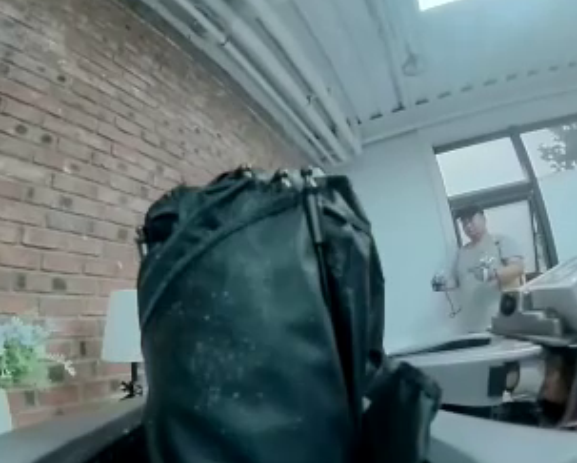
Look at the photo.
(1) Give me the direct distance from point (309, 119) to point (313, 6). Use feet. No need to be exact.
Solution: 3
(2) depth from camera for point (296, 126)
Use feet. No need to be exact.
Solution: 8
(3) How far off is point (395, 113) from whoever took this picture? Use feet. No need to be exact.
Solution: 9
